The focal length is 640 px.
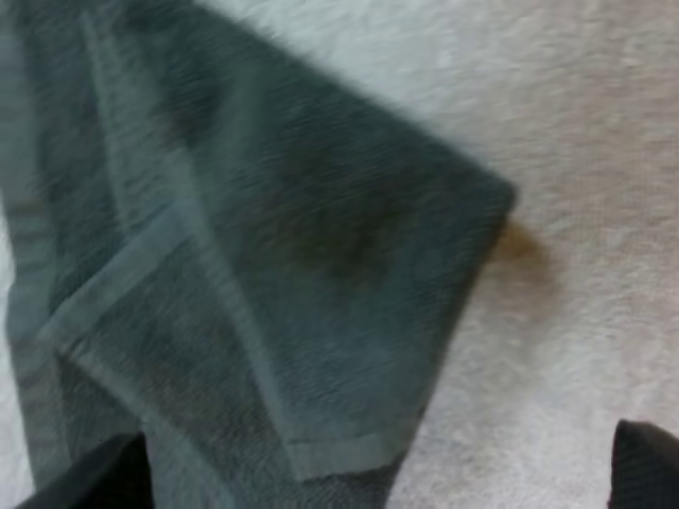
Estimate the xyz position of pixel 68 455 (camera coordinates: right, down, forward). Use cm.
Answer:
(-11.0, 7.5, 25.6)

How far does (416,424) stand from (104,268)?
5.60 inches

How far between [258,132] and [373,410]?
0.111 meters

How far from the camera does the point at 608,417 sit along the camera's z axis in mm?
261

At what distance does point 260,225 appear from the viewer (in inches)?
7.24

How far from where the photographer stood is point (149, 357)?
0.188m

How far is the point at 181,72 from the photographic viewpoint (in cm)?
17.9

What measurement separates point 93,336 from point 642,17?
226 mm

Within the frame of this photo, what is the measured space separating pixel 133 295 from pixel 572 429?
0.180 metres

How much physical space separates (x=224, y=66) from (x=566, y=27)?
137 mm

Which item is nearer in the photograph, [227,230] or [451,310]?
[227,230]

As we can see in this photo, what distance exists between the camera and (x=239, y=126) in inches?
7.05

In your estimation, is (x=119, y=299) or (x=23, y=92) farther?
(x=23, y=92)

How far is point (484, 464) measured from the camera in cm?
26.6

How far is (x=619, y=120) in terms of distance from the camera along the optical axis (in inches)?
9.90

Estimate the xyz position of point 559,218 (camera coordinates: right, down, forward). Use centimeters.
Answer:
(8.4, -1.8, 25.6)

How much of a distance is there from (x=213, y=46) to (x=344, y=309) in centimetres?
10.1

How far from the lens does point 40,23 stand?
9.83 inches

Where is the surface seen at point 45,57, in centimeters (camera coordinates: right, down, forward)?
(-11.5, -7.9, 24.8)

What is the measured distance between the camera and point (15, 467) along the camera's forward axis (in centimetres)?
28.0

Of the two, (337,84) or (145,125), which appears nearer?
(145,125)
